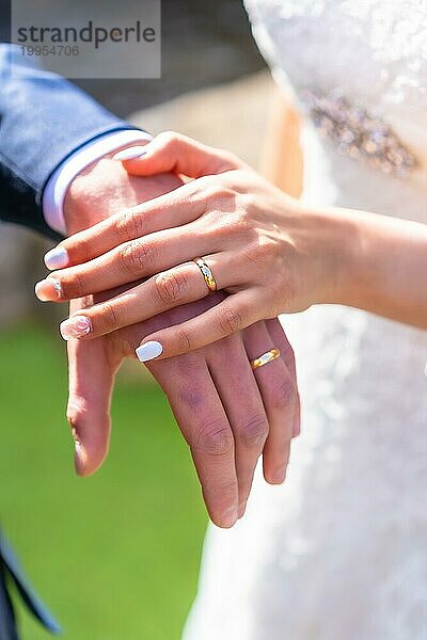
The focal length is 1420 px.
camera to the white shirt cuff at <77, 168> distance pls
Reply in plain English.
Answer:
I'd estimate 79.7 cm.
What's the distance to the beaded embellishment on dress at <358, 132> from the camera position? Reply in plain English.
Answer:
Roughly 85.6 cm from the viewpoint.
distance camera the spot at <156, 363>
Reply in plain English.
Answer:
Depth: 73.8 cm.
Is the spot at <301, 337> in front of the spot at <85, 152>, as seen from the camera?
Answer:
no
